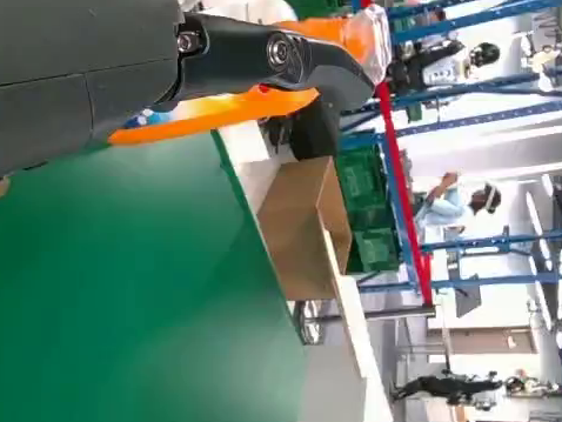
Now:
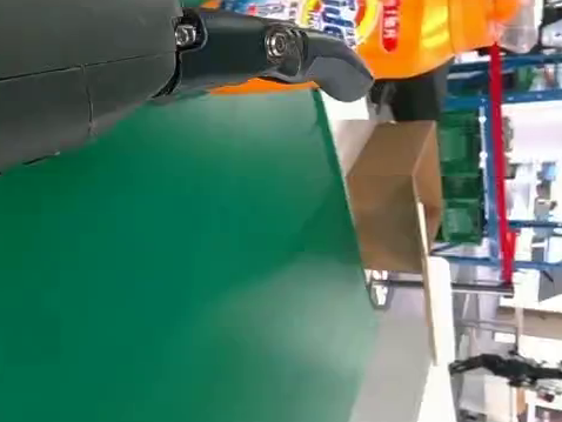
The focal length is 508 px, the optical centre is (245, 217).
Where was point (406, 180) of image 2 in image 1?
[312, 212]
